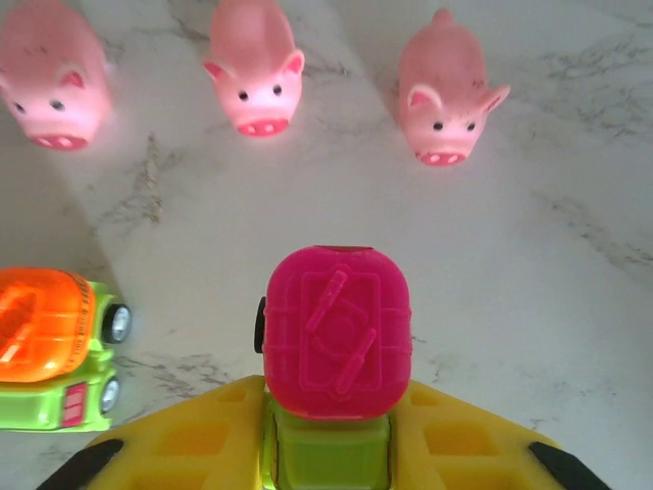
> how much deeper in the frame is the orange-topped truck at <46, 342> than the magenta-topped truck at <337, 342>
36 millimeters.
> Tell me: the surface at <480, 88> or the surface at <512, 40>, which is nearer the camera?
The surface at <480, 88>.
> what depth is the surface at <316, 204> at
147 millimeters.
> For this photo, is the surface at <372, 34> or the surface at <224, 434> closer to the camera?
The surface at <224, 434>.
